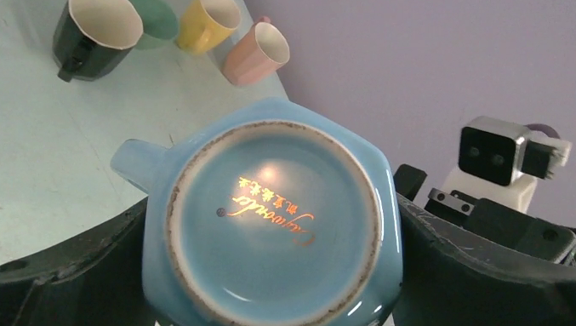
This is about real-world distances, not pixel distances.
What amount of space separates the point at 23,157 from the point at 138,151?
363mm

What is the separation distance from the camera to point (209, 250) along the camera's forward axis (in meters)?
0.082

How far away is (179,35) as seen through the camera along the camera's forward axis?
0.607 metres

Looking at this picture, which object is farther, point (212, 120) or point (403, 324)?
point (212, 120)

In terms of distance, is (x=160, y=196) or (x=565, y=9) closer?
(x=160, y=196)

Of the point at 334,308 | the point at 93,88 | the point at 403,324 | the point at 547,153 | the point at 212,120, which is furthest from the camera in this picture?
the point at 212,120

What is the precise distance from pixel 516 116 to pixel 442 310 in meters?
0.613

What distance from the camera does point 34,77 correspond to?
1.460 feet

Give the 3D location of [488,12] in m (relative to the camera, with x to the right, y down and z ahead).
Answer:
(0.321, -0.241, 0.576)

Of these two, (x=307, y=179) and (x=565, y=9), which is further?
(x=565, y=9)

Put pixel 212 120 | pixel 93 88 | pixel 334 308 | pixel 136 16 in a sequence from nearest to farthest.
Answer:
pixel 334 308 → pixel 136 16 → pixel 93 88 → pixel 212 120

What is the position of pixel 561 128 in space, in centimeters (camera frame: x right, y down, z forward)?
(42.1, -5.4, 56.2)

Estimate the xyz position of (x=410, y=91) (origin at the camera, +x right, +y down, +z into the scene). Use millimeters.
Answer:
(230, -135, 686)

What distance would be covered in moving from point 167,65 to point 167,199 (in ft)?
1.859

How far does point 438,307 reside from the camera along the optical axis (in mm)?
95

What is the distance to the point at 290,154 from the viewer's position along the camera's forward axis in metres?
0.087

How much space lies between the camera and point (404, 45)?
26.32 inches

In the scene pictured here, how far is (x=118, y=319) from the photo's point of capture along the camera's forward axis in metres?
0.092

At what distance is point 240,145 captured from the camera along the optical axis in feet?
0.282

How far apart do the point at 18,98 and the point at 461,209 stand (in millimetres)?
488

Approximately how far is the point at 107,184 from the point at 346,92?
497 mm

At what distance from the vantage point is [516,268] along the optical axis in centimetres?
7.0

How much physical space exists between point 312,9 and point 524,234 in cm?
65.6
